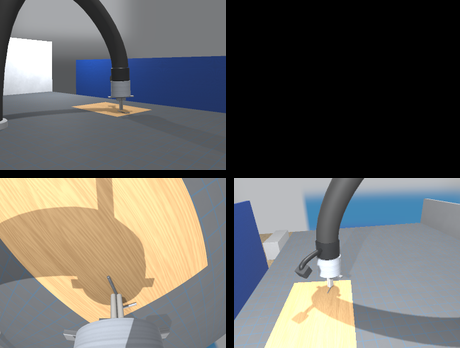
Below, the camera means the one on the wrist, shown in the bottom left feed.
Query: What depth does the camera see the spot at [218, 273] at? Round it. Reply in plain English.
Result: The scene depth at the spot at [218, 273] is 15 centimeters.
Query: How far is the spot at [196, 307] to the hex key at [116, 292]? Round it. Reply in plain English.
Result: The real-world distance between the spot at [196, 307] and the hex key at [116, 292] is approximately 18 centimeters.
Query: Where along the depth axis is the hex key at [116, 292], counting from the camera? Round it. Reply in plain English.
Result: Looking through the camera, the hex key at [116, 292] is about 14 centimeters away.
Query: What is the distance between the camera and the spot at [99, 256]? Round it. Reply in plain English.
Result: The picture puts the spot at [99, 256] at a depth of 12 centimeters.
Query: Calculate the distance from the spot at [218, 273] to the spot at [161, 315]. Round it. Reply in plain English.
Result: Measured in 3D, the distance from the spot at [218, 273] to the spot at [161, 315] is 13 centimeters.
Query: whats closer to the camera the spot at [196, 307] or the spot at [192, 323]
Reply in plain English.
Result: Of the spot at [196, 307] and the spot at [192, 323], the shallower in depth is the spot at [196, 307].
